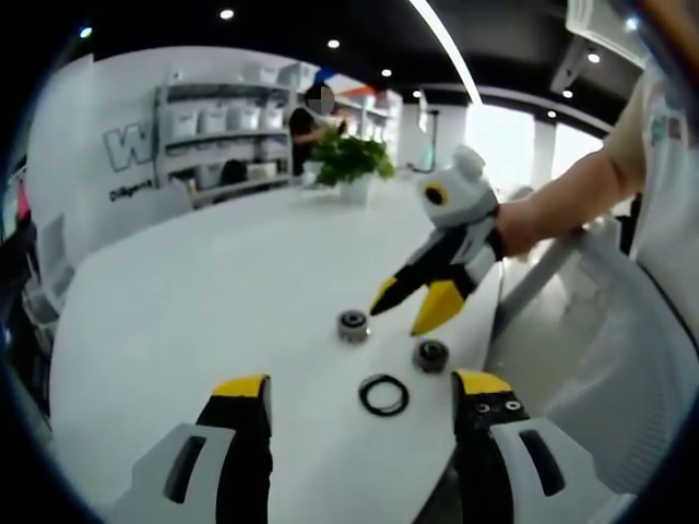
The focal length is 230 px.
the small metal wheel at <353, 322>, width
3.7 centimeters.
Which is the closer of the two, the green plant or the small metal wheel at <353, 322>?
The small metal wheel.
